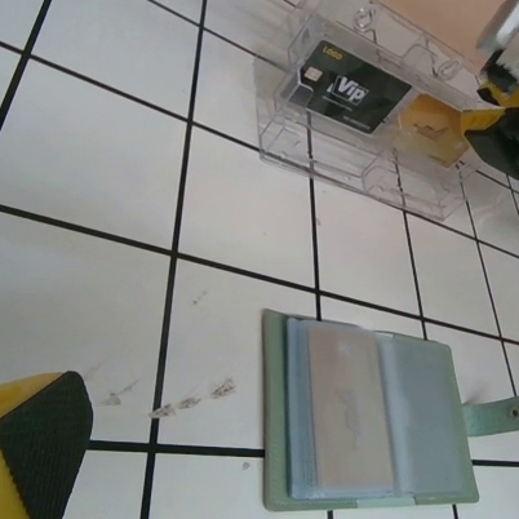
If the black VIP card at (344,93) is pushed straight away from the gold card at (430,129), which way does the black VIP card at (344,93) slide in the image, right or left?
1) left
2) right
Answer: 1
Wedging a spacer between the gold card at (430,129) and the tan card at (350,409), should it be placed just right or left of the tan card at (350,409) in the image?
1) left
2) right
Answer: 2
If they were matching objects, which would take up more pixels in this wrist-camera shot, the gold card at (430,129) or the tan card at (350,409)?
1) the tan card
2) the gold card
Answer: 1
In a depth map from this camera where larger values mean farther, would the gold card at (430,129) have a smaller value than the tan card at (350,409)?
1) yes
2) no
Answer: 2
